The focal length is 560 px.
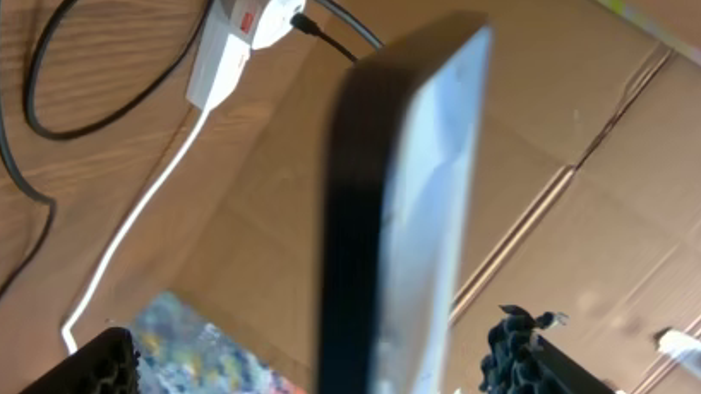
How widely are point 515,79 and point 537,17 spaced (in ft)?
0.310

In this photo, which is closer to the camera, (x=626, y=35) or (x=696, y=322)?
(x=626, y=35)

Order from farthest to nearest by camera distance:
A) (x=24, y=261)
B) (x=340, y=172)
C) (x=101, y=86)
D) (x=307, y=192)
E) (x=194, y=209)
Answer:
1. (x=307, y=192)
2. (x=194, y=209)
3. (x=24, y=261)
4. (x=101, y=86)
5. (x=340, y=172)

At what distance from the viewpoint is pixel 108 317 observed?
2.445 ft

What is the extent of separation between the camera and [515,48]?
2.790ft

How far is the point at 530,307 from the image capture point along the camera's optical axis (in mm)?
946

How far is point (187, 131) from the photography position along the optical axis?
1.841 feet

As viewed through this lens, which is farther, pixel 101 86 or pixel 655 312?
pixel 655 312

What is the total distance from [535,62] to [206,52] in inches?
22.34

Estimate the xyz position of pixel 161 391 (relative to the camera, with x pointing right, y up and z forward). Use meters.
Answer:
(-0.378, -0.388, 1.106)

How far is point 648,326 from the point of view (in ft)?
3.036

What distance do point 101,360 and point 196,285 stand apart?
99.3cm

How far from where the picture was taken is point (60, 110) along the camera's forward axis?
31.9cm

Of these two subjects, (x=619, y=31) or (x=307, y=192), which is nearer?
(x=619, y=31)

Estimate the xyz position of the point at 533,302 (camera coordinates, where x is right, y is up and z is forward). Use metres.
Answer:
(0.293, -0.168, 0.944)

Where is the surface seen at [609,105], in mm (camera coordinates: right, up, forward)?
(379, 137, 851)

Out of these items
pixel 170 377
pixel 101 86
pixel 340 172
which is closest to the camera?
pixel 340 172

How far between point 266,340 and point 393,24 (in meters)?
0.603

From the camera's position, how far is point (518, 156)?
0.889 meters

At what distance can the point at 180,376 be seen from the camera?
1.092m

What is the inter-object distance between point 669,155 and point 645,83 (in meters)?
0.112

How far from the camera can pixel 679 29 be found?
2.586 feet

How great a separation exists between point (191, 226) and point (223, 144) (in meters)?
0.203
